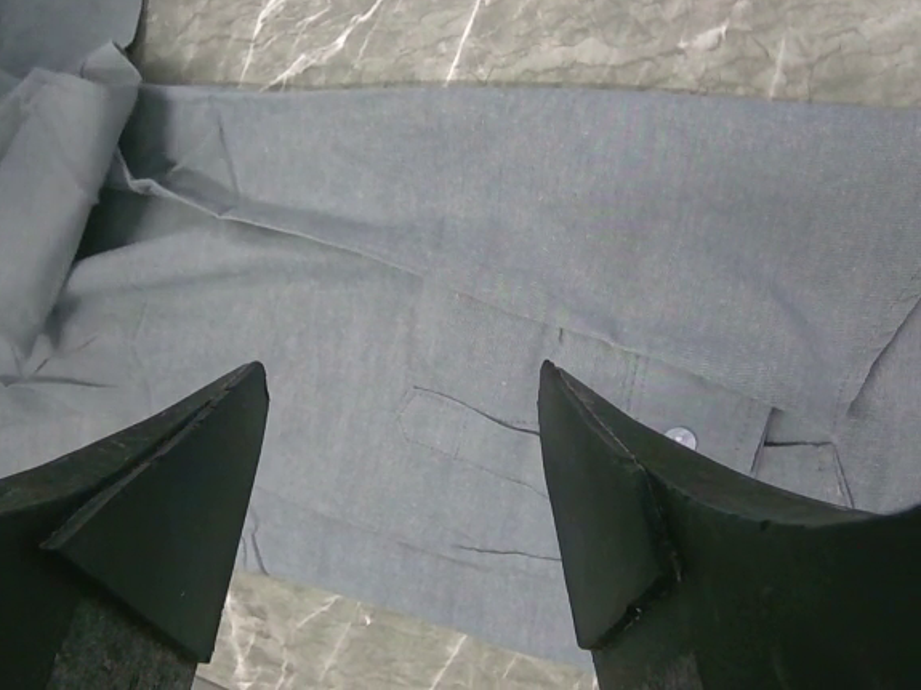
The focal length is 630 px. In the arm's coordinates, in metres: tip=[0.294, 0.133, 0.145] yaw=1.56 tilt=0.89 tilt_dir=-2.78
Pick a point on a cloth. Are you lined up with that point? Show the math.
Cloth: at (399, 248)
Going straight down, the gripper lands at: (538, 326)
Gap right in the picture ≈ -0.064 m
Gap up in the picture ≈ 0.033 m
Picture right, in the arm's axes = (cos(yaw), sin(yaw)) = (cos(1.56), sin(1.56)) = (0.011, 1.000)
Picture up, in the arm's axes = (-sin(yaw), cos(yaw)) = (-1.000, 0.011)
Move = gap right × picture right + gap up × picture up = -0.064 × (0.011, 1.000) + 0.033 × (-1.000, 0.011) = (-0.034, -0.064) m
New position = tip + move = (0.294, 0.133) + (-0.034, -0.064) = (0.260, 0.069) m
Length of the move = √((-0.034)² + (-0.064)²) = 0.072 m
Lined up (within 0.02 m)? 0.072 ≥ 0.02, so no
